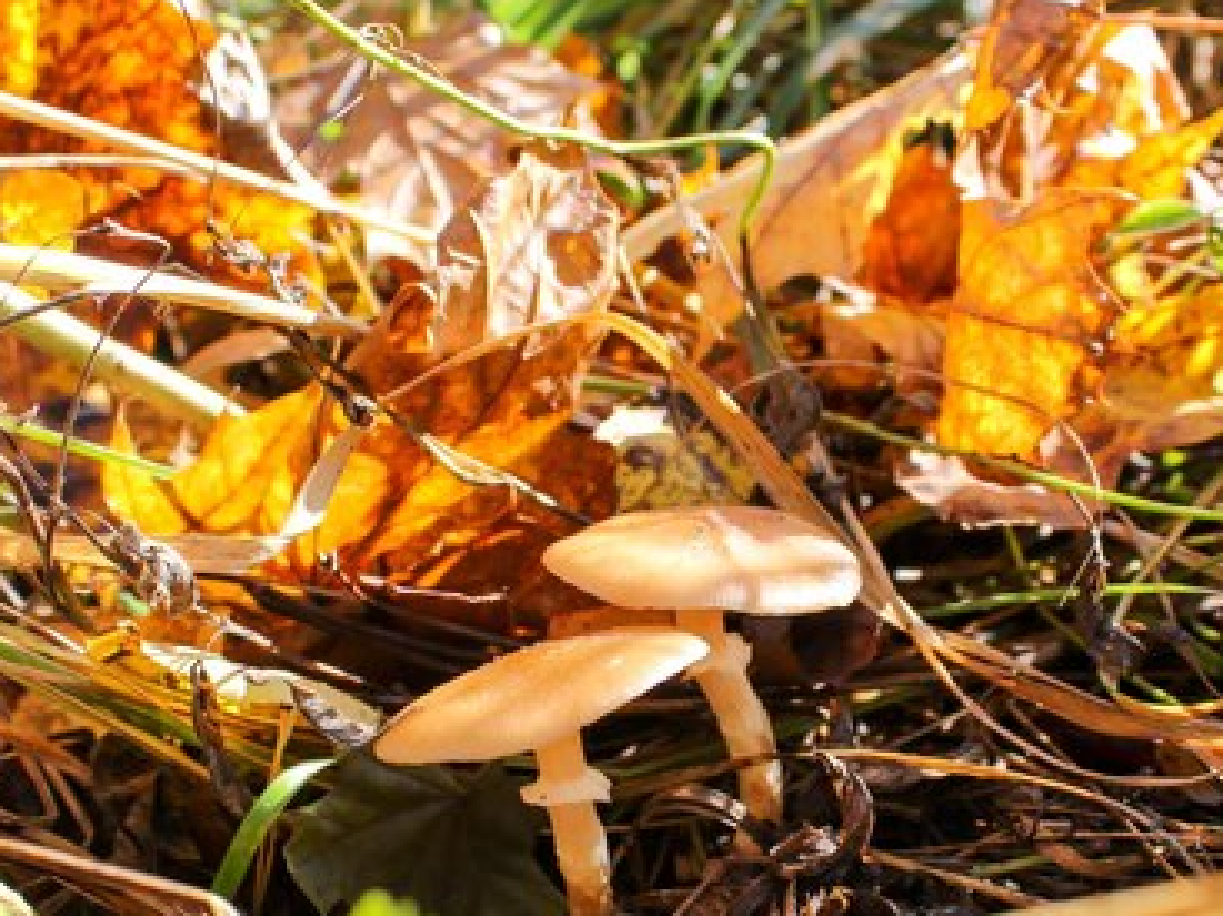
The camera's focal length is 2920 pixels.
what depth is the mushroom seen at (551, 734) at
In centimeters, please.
About 44.6 cm
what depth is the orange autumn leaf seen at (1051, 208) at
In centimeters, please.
About 54.7 cm
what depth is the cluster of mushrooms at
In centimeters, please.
About 44.9 cm
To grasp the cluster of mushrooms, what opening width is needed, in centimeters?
About 7.4 cm
